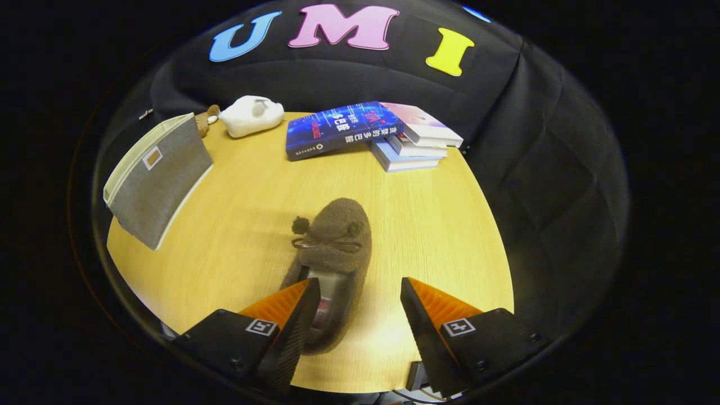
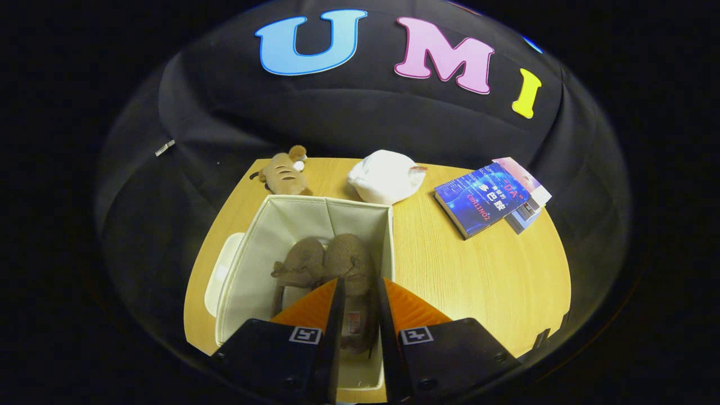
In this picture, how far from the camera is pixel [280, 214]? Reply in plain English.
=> 27.8 cm, roughly.
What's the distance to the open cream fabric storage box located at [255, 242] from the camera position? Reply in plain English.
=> The camera is 22.4 cm from the open cream fabric storage box located at [255, 242].
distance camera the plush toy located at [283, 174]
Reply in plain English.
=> Estimated at 44.9 cm.
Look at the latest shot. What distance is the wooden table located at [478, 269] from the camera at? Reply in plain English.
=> About 34.5 cm from the camera.
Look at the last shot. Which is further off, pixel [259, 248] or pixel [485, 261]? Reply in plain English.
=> Pixel [485, 261], it's more distant.
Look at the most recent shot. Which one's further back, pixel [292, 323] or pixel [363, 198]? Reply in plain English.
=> pixel [363, 198]
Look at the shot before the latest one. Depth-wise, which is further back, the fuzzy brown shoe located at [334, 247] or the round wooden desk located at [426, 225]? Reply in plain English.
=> Farther: the round wooden desk
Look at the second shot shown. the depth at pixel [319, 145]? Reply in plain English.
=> 60.0 cm or so.
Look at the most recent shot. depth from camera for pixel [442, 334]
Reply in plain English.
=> About 6.0 cm.
